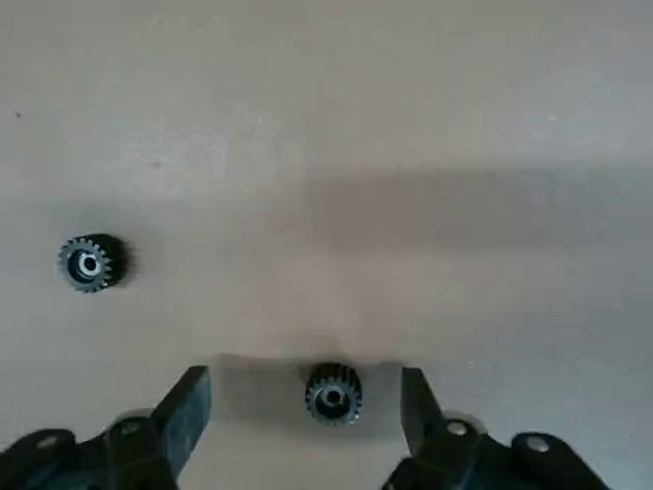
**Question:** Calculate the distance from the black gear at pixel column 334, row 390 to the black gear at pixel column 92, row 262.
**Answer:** ~0.106 meters

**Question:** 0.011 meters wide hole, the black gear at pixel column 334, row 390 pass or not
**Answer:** no

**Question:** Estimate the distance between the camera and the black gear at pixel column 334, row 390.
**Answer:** ~0.151 meters

